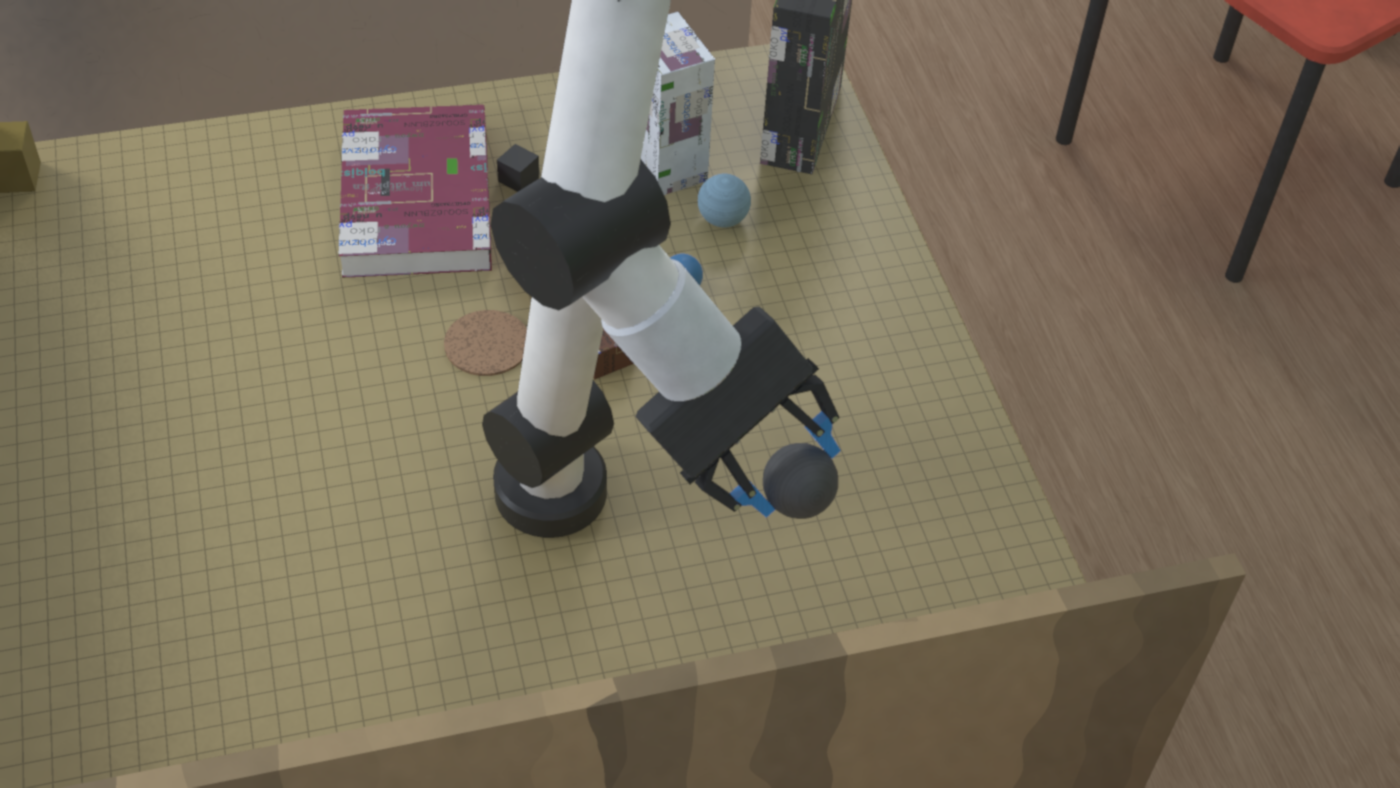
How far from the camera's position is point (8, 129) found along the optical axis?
6.207ft

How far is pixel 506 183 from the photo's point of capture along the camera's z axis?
1949mm

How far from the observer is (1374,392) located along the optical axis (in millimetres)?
2649

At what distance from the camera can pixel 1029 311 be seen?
2.73 m

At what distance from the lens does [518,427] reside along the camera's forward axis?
1553 millimetres

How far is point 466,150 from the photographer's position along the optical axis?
6.364 ft

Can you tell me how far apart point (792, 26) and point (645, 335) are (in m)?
0.74

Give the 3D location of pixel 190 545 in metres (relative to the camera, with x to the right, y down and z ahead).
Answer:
(-0.462, 0.137, 1.633)

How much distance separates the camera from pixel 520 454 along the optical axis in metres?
1.58

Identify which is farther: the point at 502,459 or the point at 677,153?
the point at 677,153

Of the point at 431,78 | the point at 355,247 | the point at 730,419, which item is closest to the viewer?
the point at 730,419

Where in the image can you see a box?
(803, 80)

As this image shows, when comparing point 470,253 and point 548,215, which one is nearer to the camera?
point 548,215

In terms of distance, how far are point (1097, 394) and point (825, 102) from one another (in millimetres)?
868

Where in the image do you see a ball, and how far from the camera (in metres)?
(724,200), 1.883 metres

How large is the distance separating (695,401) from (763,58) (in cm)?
94.8

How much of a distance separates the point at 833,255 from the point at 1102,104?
130.7 centimetres

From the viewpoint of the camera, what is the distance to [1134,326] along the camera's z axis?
2715 millimetres

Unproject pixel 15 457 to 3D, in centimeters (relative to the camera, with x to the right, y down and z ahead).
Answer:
(-64.2, 6.0, 168.9)
